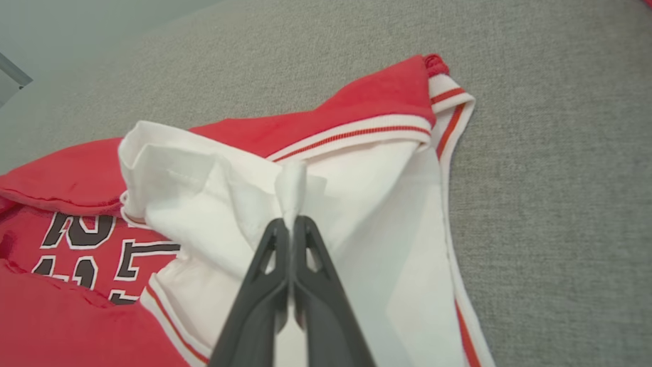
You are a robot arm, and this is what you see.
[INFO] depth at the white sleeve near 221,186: 5.8in.
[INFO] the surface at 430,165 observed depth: 6.4in.
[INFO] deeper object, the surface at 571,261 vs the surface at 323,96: The surface at 323,96.
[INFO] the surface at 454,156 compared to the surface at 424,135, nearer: The surface at 424,135.
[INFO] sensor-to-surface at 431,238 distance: 5.8in.
